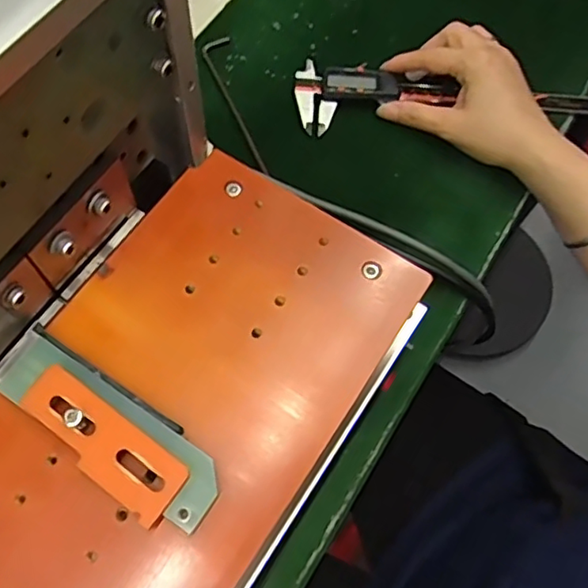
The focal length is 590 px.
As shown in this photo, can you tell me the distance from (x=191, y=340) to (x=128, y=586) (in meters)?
0.108

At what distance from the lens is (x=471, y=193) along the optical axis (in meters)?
0.458

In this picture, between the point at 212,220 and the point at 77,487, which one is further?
the point at 212,220

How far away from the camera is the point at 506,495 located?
44.9 centimetres

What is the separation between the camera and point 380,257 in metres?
0.301

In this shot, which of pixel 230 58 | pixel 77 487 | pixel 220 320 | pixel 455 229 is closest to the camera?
pixel 77 487

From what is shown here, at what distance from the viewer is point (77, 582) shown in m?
0.236

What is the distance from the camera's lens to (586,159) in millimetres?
426

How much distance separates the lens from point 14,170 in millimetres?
207

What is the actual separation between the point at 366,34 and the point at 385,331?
0.344 meters

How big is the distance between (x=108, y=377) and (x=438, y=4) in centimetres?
47.7

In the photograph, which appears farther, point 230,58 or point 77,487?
point 230,58

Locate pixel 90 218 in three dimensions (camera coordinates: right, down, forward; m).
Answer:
(-0.094, -0.035, 0.270)

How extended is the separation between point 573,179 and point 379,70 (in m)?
0.170

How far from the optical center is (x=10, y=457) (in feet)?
0.830

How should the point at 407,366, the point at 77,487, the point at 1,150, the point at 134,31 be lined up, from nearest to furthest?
the point at 1,150 → the point at 134,31 → the point at 77,487 → the point at 407,366

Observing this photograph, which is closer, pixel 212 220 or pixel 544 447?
pixel 212 220

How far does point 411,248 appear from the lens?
1.358ft

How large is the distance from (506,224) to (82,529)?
35.0cm

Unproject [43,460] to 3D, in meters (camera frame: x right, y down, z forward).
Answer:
(-0.111, 0.074, 0.254)

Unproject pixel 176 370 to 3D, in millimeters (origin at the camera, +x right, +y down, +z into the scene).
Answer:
(-55, 36, 274)

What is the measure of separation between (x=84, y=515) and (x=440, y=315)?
0.262 meters

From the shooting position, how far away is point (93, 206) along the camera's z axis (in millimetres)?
267
